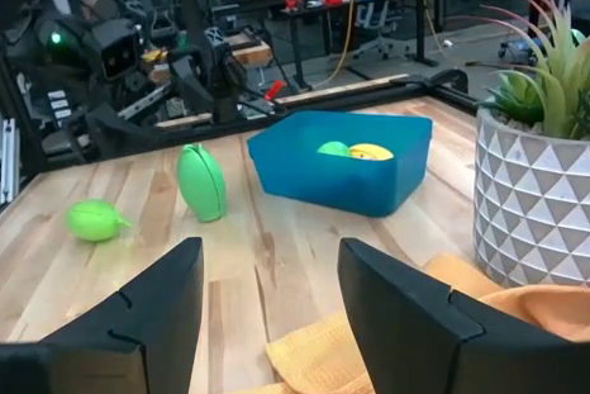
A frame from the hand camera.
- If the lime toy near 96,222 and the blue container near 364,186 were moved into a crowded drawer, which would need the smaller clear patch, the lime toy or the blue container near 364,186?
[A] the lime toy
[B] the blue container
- A
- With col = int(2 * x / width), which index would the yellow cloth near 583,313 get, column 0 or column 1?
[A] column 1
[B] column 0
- A
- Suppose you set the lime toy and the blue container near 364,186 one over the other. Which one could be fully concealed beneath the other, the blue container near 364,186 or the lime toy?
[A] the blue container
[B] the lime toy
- B
